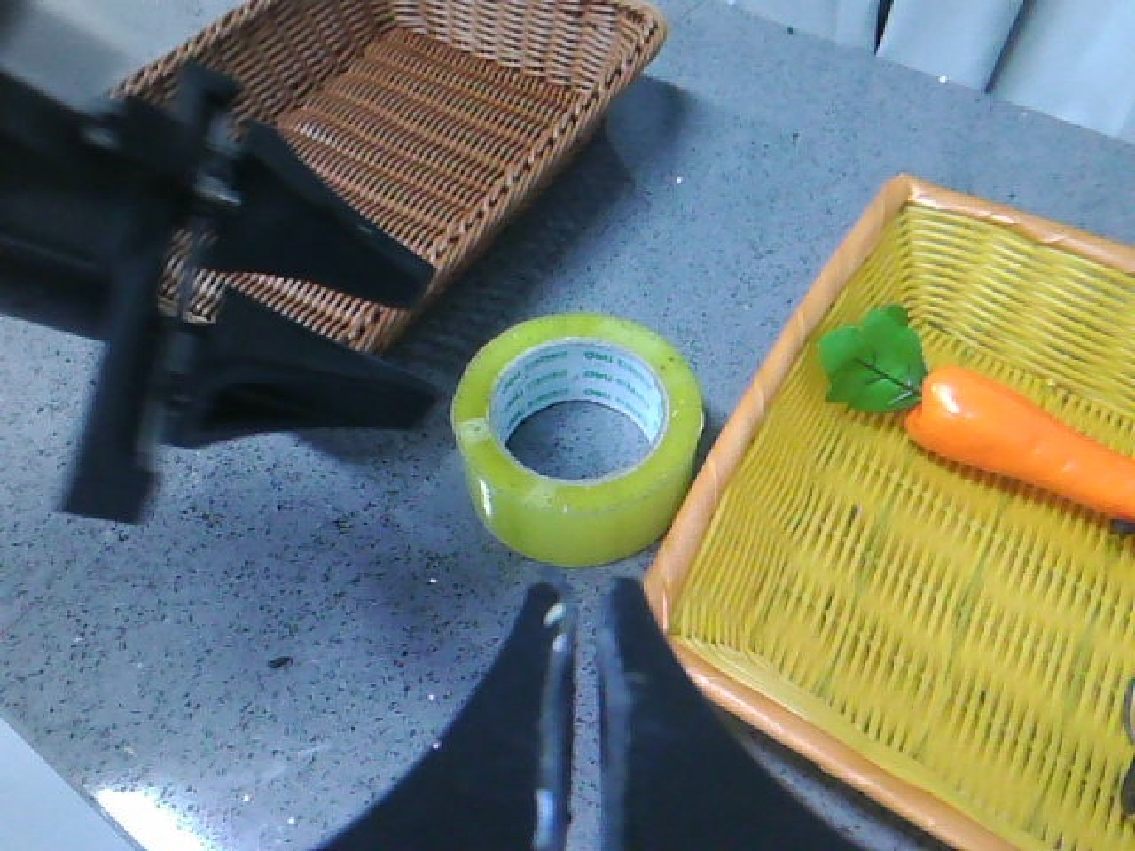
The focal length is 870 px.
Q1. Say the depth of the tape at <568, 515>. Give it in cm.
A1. roughly 35.3 centimeters

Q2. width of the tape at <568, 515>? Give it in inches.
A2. roughly 4.2 inches

